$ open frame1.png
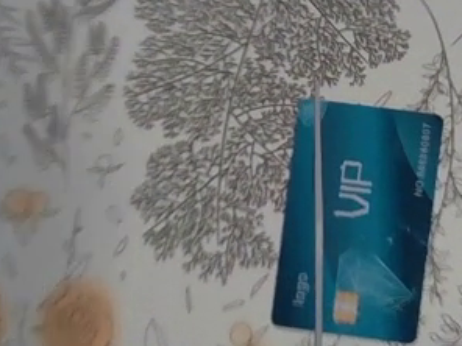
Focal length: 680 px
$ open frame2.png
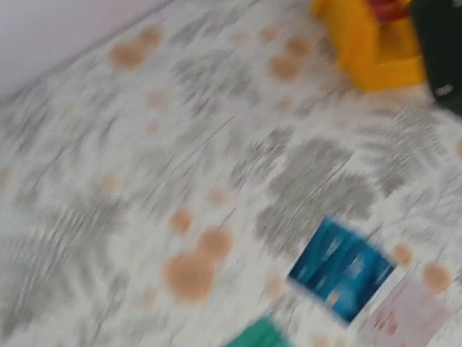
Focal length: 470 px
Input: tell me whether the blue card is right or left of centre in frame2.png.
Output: Right.
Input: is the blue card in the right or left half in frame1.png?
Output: Right.
